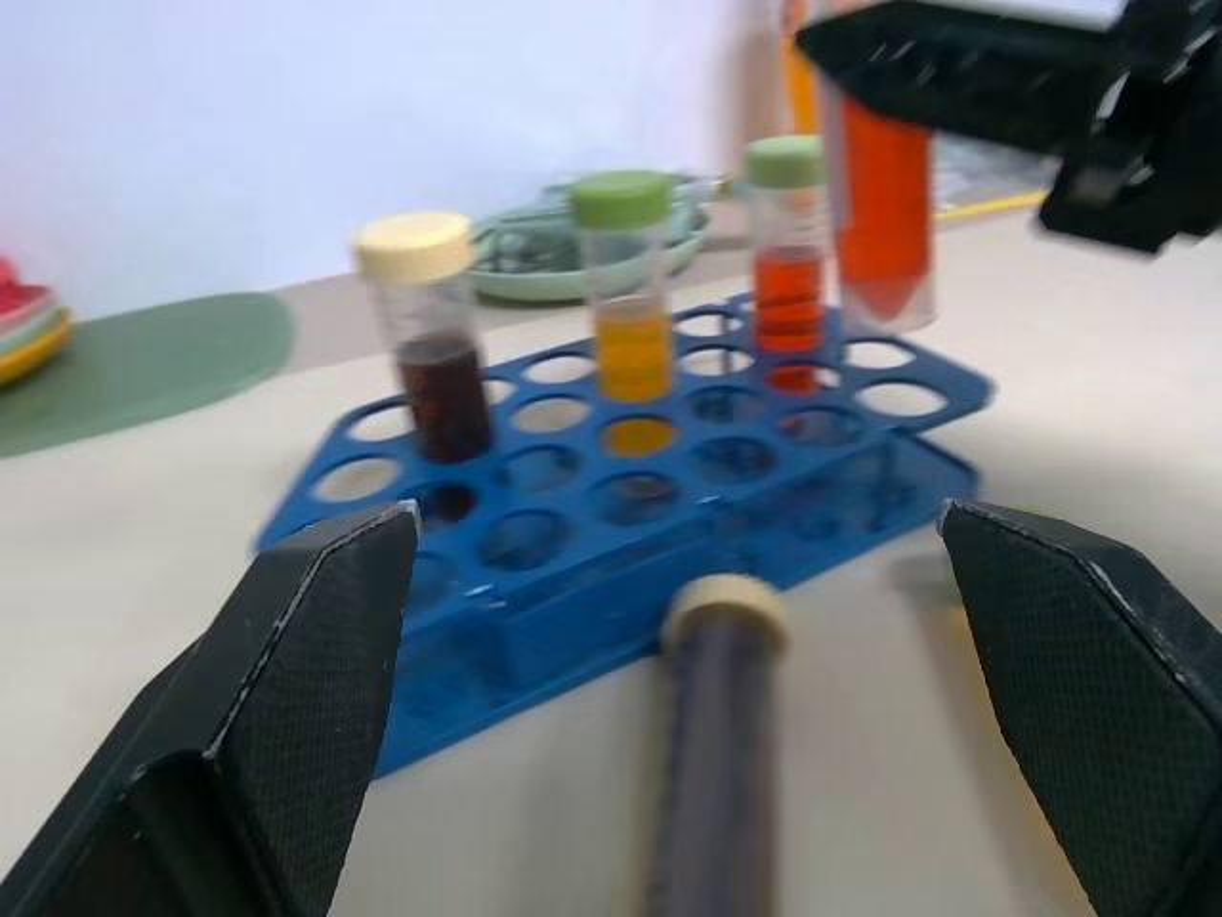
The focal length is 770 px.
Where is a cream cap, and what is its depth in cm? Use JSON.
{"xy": [413, 247], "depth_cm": 21.3}
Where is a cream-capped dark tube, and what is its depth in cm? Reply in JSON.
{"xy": [728, 631], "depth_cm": 20.2}
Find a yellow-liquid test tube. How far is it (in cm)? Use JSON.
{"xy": [621, 209], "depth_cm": 23.8}
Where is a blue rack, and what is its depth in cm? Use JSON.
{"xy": [558, 545], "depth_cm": 21.4}
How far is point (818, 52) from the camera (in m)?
0.195
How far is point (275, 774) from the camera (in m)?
0.063
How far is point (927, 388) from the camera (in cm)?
27.0
